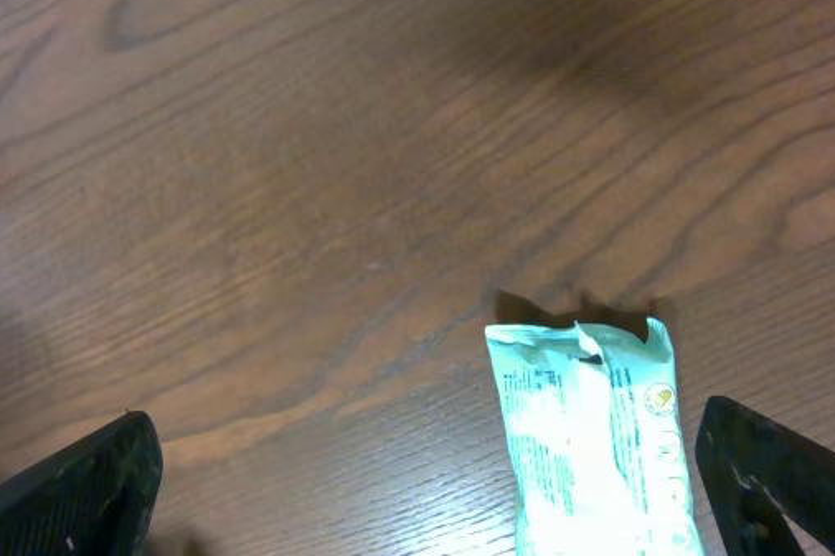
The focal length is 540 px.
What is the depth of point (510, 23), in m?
0.257
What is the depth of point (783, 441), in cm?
7.2
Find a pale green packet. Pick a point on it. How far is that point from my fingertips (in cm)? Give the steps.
Where the fingertips would meet: pixel (414, 453), depth: about 9.5 cm
Pale green packet: pixel (588, 381), depth: about 21.9 cm
Ahead = object depth - fingertip depth = 21.9 - 9.5 = 12.4 cm
Right of the fingertips: about 7.1 cm
Down from the fingertips: about 1.7 cm
Total distance = sqrt(ahead^2 + right^2 + down^2) = sqrt(12.4^2 + 7.1^2 + 1.7^2) = 14.4 cm
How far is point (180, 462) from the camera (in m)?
0.299
